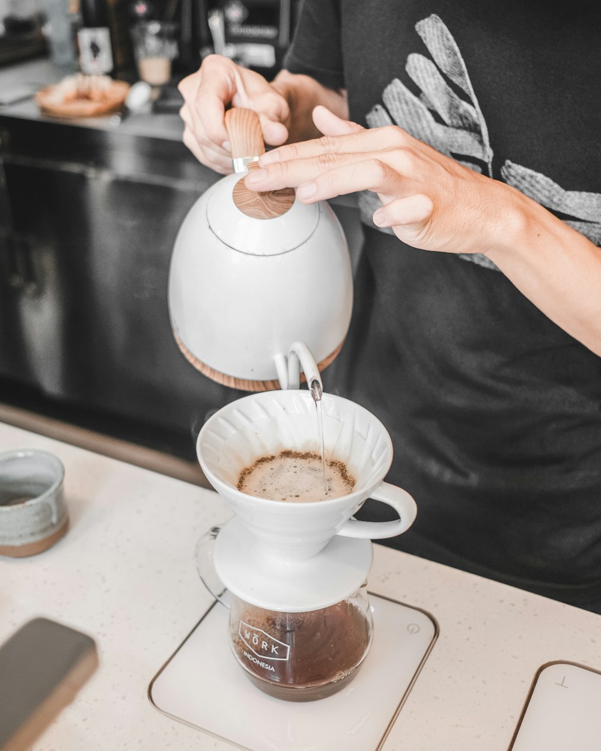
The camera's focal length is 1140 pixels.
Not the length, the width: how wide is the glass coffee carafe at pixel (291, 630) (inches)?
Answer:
5.3
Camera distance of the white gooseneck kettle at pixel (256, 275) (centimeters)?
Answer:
78.2
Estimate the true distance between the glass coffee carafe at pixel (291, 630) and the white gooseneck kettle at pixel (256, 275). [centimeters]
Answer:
23.9
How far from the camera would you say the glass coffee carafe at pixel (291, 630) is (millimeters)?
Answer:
755
